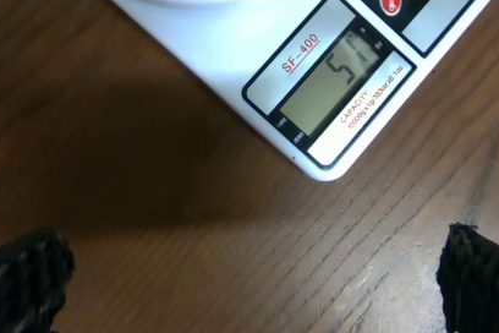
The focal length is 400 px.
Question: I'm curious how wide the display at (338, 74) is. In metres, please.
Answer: About 0.019m.

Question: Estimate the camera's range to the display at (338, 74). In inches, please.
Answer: Maybe 7.1in.

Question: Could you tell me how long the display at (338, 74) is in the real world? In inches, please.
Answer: That's around 2.0in.

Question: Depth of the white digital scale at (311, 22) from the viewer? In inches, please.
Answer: The depth is 7.2in.

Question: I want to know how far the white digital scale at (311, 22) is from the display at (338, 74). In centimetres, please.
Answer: I get 2.7cm.

